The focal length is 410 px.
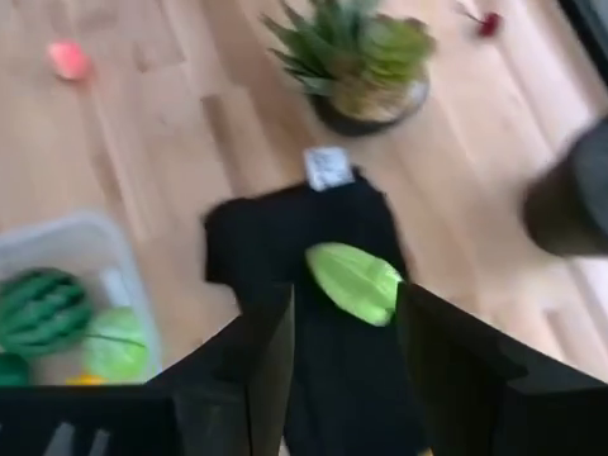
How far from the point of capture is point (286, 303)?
0.091 m

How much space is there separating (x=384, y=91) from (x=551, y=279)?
0.229 meters

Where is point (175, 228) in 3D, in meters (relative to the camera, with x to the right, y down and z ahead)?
(-0.107, 0.000, 0.344)

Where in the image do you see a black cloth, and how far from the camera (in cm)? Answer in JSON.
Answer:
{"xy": [317, 241], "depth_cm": 33.7}

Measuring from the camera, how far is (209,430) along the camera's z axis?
0.044m

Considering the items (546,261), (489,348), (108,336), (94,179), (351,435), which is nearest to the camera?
(489,348)

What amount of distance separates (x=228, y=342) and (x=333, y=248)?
0.253m

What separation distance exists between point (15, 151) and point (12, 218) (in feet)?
0.192

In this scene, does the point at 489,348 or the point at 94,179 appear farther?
the point at 94,179

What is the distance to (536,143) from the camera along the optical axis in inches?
15.79

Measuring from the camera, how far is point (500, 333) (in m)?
0.074

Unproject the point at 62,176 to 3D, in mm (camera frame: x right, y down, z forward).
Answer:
(-201, -43, 344)

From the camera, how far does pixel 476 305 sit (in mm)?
357

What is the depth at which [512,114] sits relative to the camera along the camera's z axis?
15.98 inches

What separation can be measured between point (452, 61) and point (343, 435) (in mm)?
363

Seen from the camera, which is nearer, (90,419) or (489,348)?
(90,419)

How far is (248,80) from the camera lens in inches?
15.13

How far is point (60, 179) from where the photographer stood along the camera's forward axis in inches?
13.53
